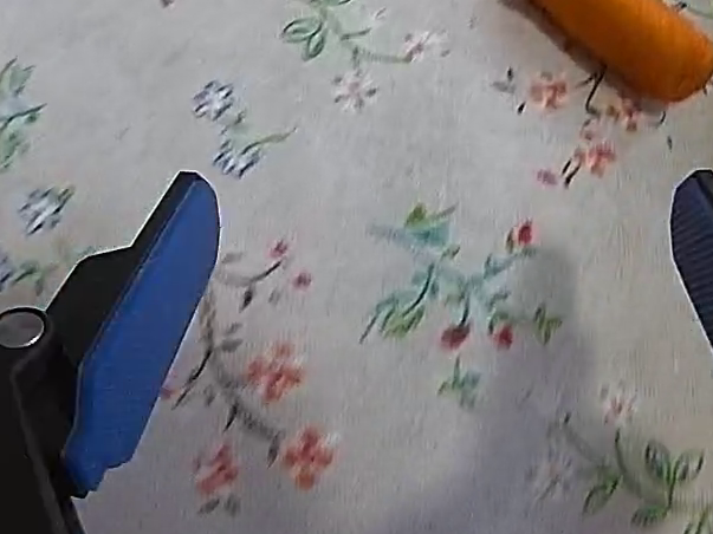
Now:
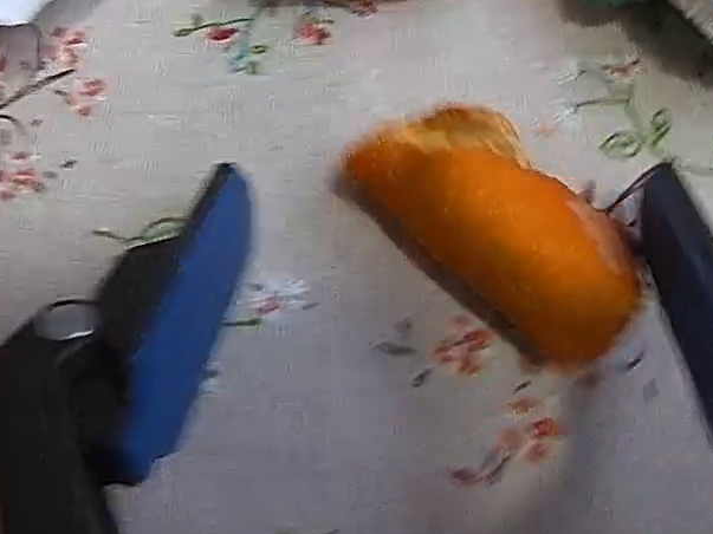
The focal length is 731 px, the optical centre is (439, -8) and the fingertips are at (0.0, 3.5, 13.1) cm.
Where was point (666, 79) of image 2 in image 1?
out of view
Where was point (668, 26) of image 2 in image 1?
out of view
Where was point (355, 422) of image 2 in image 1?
[474, 133]
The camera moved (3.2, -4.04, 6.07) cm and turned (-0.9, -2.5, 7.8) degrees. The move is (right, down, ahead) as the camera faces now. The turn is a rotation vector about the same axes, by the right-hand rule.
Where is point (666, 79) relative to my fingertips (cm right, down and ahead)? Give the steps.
Same point in image 1: out of view, so can't triangulate
Depth by eye ≈ 13.8 cm
Right of the camera ≈ 4.5 cm
Down from the camera ≈ 1.7 cm
From the fingertips = (right, down, depth) − fingertips = (4.5, 1.7, 13.8) − (0.0, 3.5, 13.1) = (4.5, -1.8, 0.7) cm
Between the fingers? maybe
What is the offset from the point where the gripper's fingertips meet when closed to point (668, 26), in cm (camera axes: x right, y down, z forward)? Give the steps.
Same point in image 1: out of view, so can't triangulate
Depth by eye ≈ 14.6 cm
Right of the camera = (x − centre x) × depth ÷ focal length = (668 − 439) × 14.6 ÷ 731 = 4.6 cm
Down from the camera = (y − centre y) × depth ÷ focal length = (26 − (-8)) × 14.6 ÷ 731 = 0.7 cm
From the fingertips = (right, down, depth) − fingertips = (4.6, 0.7, 14.6) − (0.0, 3.5, 13.1) = (4.6, -2.8, 1.5) cm
Between the fingers? no
